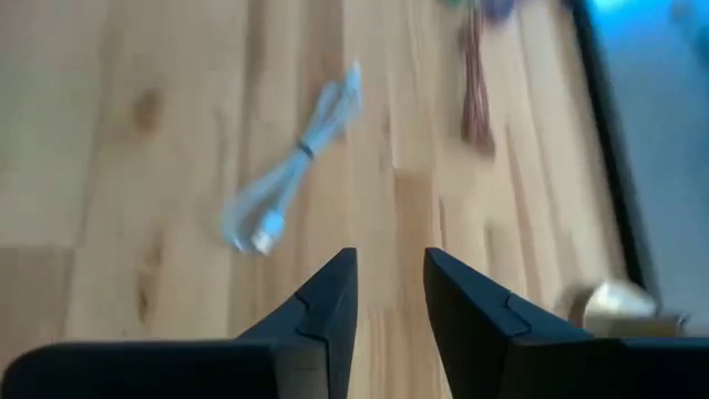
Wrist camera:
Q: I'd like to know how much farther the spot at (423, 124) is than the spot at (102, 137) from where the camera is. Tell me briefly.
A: Around 9.9 centimetres deeper.
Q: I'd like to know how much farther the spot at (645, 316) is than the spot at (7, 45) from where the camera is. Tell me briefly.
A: Around 8.2 centimetres deeper.
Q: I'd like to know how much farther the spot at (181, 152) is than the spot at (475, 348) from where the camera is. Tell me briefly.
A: Around 19.4 centimetres deeper.
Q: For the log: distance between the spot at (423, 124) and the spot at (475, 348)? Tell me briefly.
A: Best guess: 29.8 centimetres.
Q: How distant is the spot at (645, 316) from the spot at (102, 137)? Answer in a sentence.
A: My estimate is 47.0 centimetres.
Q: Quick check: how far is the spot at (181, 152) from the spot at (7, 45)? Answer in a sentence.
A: That's roughly 12.9 centimetres.
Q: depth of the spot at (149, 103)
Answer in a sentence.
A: It's roughly 26.4 centimetres from the lens.
